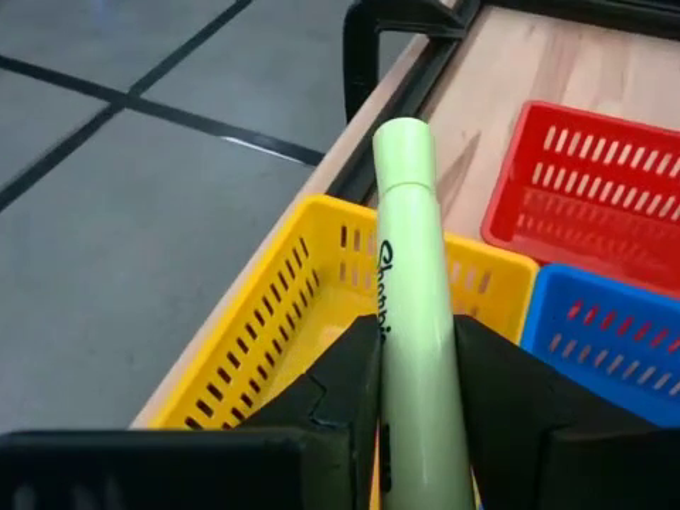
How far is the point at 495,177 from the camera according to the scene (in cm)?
29.9

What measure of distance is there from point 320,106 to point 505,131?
147.5 cm

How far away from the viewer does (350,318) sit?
0.785 ft

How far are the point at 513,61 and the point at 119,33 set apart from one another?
2243 mm

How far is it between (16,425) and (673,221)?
1310mm

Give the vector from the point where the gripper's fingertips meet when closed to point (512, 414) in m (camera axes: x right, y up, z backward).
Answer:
(0.007, -0.004, 0.041)

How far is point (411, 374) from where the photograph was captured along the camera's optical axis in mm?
90

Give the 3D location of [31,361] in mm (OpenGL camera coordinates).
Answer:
(-756, -264, -1183)

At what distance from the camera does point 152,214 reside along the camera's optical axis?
1.45 metres

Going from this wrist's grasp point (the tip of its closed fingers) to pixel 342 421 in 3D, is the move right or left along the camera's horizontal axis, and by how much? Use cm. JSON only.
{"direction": "left", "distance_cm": 1.9}

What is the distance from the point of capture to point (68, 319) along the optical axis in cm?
124.7

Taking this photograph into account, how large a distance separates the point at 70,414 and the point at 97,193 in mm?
724

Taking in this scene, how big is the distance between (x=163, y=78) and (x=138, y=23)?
1.661 feet

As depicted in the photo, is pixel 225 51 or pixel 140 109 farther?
pixel 225 51

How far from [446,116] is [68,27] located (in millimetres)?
2454

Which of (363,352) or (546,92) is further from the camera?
(546,92)

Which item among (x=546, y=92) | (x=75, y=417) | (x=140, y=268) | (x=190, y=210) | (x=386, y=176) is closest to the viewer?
(x=386, y=176)

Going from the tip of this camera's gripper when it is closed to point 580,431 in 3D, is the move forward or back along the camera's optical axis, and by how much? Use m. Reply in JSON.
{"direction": "back", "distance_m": 0.054}

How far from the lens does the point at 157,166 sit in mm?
1576

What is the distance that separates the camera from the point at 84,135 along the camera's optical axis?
5.600 feet

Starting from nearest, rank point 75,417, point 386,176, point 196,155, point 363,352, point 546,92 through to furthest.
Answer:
point 363,352 → point 386,176 → point 546,92 → point 75,417 → point 196,155

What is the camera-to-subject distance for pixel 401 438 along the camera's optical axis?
0.09 m

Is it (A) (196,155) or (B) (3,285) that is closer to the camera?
(B) (3,285)

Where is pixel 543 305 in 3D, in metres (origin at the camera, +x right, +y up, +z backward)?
(0.089, -0.022, -0.194)

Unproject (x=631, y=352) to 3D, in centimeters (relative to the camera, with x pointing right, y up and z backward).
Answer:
(13.0, -4.3, -19.3)

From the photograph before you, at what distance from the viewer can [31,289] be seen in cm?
131.4

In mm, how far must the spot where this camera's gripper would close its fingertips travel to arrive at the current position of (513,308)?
102
